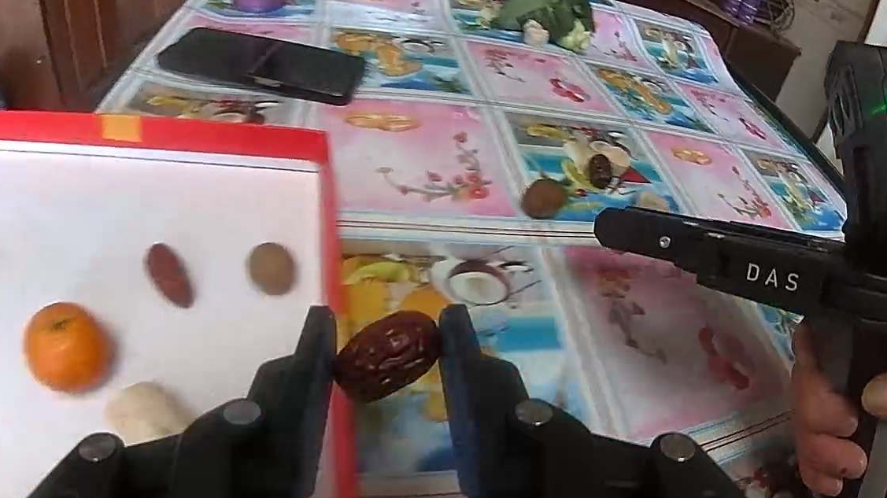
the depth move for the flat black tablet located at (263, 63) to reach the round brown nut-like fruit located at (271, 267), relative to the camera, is closer
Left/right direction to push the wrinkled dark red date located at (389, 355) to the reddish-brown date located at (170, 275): left.
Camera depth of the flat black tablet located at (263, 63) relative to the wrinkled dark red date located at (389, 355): farther.
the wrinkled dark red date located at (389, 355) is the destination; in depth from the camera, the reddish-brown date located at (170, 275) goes closer
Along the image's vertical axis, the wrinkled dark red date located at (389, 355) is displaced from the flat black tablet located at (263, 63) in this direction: down.
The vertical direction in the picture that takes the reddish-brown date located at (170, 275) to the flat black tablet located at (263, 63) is up.
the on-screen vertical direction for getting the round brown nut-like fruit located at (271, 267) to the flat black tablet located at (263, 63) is up
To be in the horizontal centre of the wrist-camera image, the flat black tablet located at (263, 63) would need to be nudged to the right.
